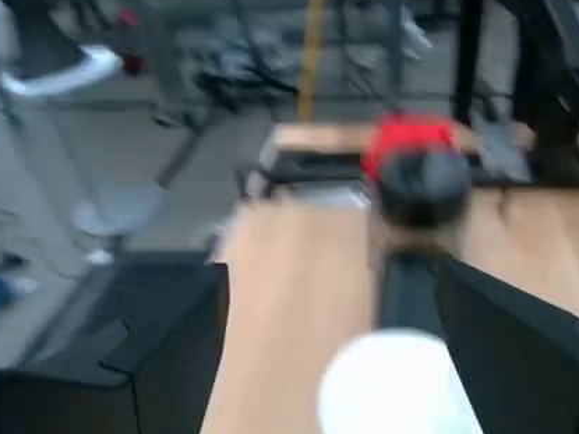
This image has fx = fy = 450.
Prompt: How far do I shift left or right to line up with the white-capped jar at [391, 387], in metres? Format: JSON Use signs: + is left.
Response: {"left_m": -0.015}

